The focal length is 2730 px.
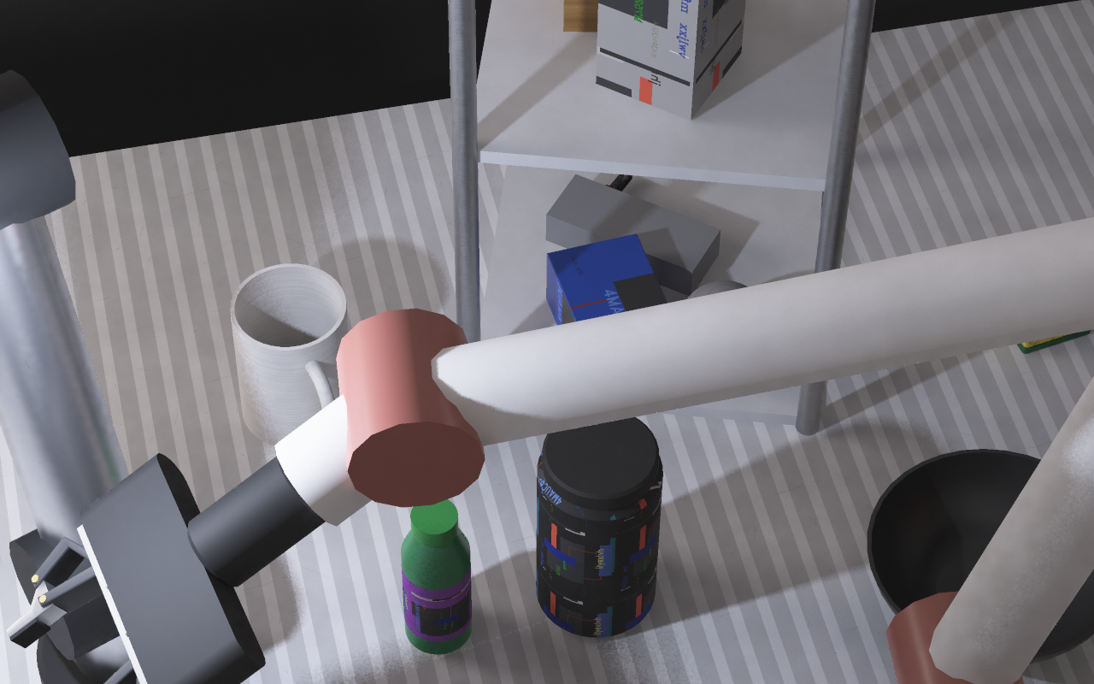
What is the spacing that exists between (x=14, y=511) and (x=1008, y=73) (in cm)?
85.0

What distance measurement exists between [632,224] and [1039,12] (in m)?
0.434

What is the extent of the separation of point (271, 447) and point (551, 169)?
0.327 meters

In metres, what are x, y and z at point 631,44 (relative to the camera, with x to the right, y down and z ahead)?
(0.054, -0.190, 1.748)

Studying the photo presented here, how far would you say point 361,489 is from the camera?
4.760ft

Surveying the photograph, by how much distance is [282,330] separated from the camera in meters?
1.923

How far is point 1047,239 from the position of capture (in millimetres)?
1355

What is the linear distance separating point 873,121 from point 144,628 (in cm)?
86.8

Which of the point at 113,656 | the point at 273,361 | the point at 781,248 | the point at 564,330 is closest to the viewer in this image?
the point at 564,330

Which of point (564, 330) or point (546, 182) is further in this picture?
point (546, 182)

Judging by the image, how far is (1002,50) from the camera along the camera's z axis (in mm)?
2176

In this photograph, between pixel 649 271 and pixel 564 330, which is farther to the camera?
pixel 649 271

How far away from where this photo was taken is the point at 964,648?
156.3cm

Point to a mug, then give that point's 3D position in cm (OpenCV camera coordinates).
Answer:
[286,321], at (-18.3, -1.4, 191.8)

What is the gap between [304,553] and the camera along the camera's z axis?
6.063 feet

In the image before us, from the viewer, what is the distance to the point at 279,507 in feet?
4.781

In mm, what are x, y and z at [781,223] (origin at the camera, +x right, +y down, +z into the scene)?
(175, -88, 2037)

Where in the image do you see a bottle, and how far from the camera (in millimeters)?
(437, 580), 1732 millimeters

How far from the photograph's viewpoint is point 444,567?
172.8 centimetres
